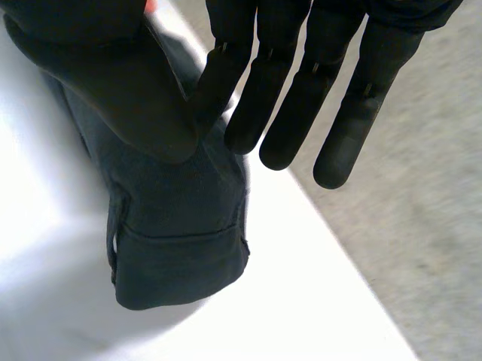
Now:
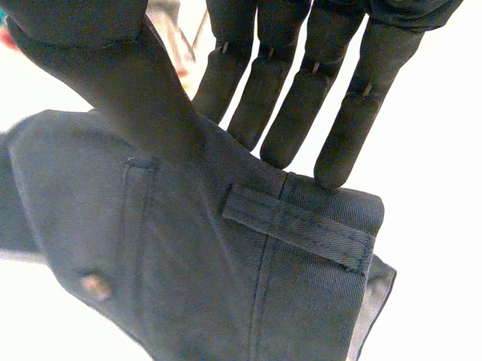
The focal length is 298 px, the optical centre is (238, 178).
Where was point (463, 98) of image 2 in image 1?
[405, 79]
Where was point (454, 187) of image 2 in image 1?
[374, 164]
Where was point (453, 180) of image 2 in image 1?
[374, 157]
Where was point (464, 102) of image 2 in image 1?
[405, 83]
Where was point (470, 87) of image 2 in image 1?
[414, 69]
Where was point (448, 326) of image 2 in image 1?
[331, 285]
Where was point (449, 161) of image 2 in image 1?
[376, 138]
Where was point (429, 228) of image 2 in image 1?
[342, 198]
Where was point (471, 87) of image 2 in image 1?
[414, 70]
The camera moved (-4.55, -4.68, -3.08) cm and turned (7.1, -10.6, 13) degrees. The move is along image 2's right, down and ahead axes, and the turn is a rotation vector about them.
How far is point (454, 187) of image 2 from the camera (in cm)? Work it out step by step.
In image 1: (374, 164)
Lens distortion: small
Without the rotation = (374, 164) rotated by (-7.1, 10.6, -13) degrees = (443, 161)
Shift in y = 161 - 187 = -26 px
Pixels from centre = 161 - 178 = -17 px
Depth = (focal length × move down - pixels from centre × move ahead) / shift = (298 × (-4.68) - (-17) × (-3.08)) / (-26) = (-1394.64 - 52.36) / (-26) = -1447 / (-26) = 55.7 cm
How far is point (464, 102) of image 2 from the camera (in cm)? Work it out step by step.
In image 1: (405, 83)
Lens distortion: small
Without the rotation = (405, 83) rotated by (-7.1, 10.6, -13) degrees = (452, 69)
Shift in y = 69 - 102 = -33 px
Pixels from centre = 69 - 178 = -109 px
Depth = (focal length × move down - pixels from centre × move ahead) / shift = (298 × (-4.68) - (-109) × (-3.08)) / (-33) = (-1394.64 - 335.72) / (-33) = -1730.36 / (-33) = 52.4 cm
